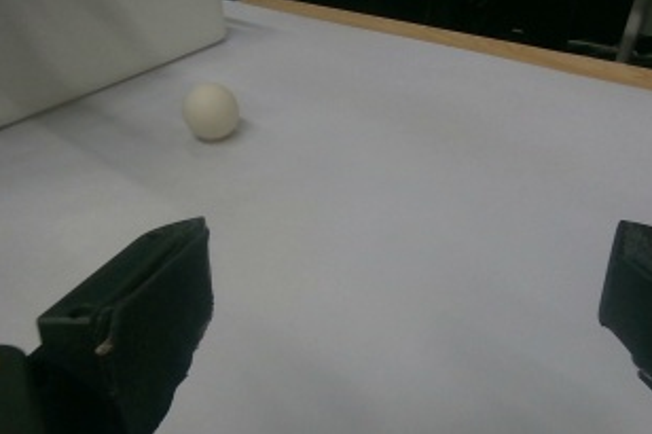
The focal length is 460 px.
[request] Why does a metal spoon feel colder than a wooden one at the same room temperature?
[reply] Metal conducts heat away from your hand faster than wood does.
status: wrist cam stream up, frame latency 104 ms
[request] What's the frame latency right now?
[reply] Frame latency is 104 ms.
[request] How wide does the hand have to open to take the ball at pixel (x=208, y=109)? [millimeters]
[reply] 38 millimeters
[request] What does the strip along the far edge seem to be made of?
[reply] It looks like light-coloured wood.
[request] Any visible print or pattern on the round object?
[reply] None visible, looks plain
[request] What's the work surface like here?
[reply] Flat, pale whitish-grey tabletop
